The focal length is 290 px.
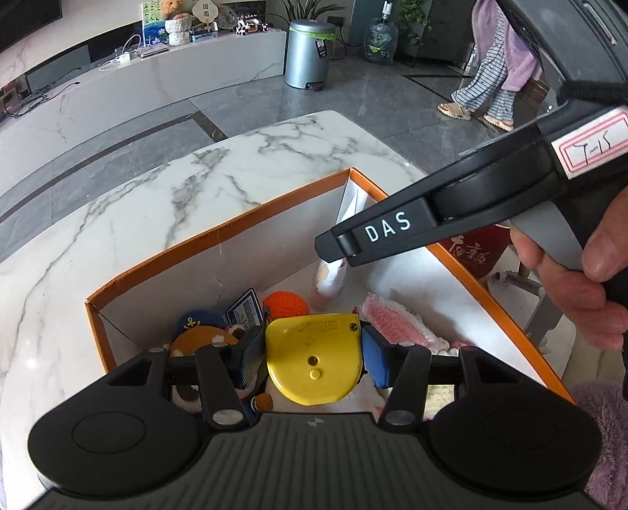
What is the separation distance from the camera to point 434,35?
66.84 inches

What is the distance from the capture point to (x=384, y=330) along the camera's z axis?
0.659 feet

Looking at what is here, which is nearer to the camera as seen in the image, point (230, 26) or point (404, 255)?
point (404, 255)

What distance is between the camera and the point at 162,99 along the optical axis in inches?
44.49

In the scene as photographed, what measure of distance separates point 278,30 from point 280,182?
4.778 feet

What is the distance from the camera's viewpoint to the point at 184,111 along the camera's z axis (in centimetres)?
114.6

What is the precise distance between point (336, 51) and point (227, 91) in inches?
37.84

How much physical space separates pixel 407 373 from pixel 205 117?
1342 millimetres

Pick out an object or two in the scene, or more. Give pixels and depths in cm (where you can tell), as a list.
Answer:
- orange crochet ball (286, 305): 22.5 cm
- yellow tape measure (313, 360): 12.3 cm
- marble table (156, 188): 33.0 cm
- plastic packet (332, 281)
- bear plush (204, 339)
- orange-rimmed cardboard box (220, 235): 17.1 cm

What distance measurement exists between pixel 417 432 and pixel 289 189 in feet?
1.068

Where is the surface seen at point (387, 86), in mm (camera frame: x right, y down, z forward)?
(452, -1093, 1539)

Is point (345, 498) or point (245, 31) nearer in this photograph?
point (345, 498)

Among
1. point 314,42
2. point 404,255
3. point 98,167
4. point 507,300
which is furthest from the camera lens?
point 314,42

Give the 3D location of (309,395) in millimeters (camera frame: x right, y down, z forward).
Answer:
(-2, 58, 119)

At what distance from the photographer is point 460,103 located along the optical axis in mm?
1463

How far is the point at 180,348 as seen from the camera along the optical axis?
0.176m

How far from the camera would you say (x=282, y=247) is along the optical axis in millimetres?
228

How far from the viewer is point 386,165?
404 mm
